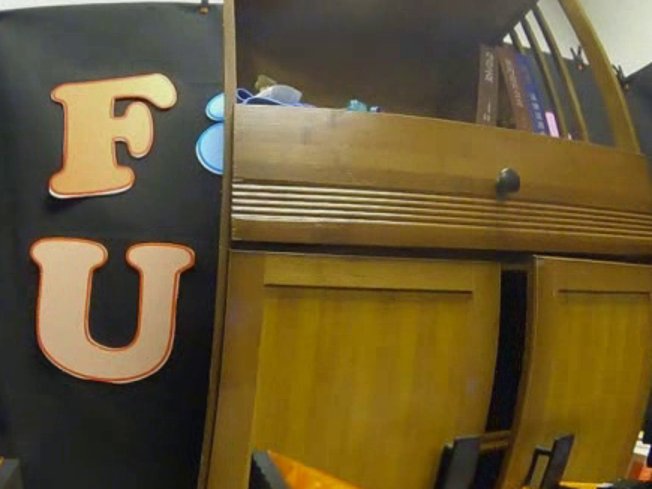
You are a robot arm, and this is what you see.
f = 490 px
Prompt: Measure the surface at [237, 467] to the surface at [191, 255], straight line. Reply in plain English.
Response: The surface at [237, 467] and the surface at [191, 255] sit about 0.564 m from each other.

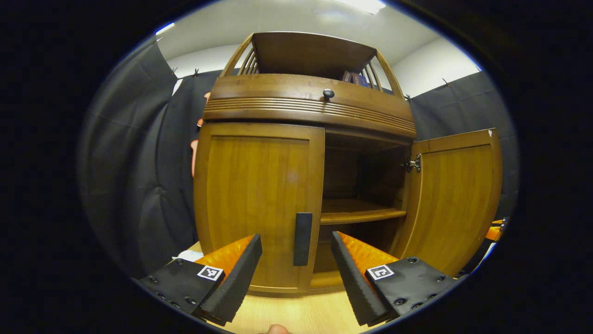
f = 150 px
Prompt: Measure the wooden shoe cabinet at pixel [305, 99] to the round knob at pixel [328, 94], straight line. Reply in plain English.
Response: The wooden shoe cabinet at pixel [305, 99] and the round knob at pixel [328, 94] sit about 0.051 m from each other.

